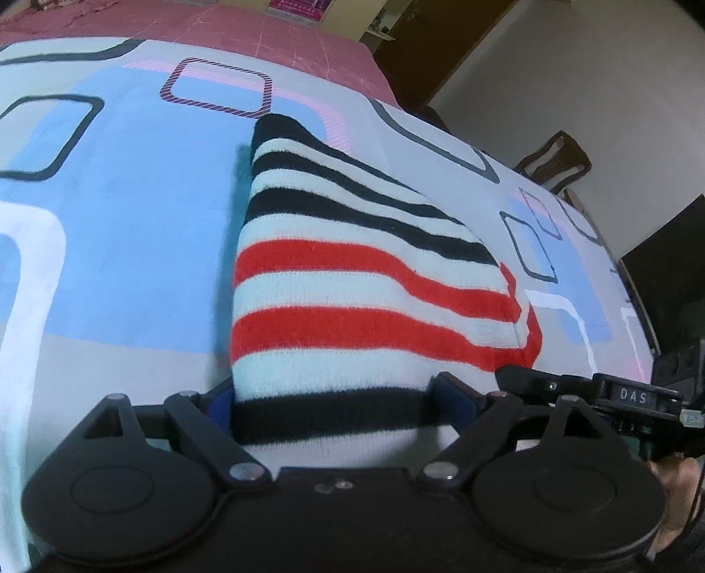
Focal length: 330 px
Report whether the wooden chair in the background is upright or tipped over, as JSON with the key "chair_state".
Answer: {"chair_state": "upright"}
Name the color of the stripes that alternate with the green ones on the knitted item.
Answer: No green stripes; they're red, black and white.
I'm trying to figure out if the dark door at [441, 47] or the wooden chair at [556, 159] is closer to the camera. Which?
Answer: wooden chair
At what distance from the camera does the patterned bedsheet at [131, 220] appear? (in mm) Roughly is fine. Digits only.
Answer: 151
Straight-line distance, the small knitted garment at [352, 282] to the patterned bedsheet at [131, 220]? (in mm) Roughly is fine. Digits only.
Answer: 128
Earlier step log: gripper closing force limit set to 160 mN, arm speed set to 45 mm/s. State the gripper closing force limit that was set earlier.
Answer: 160 mN
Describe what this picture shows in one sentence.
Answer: A black gripper is at a striped knitted item lying on a patterned sheet, with a pink-covered surface, a door and a wooden chair in the background.
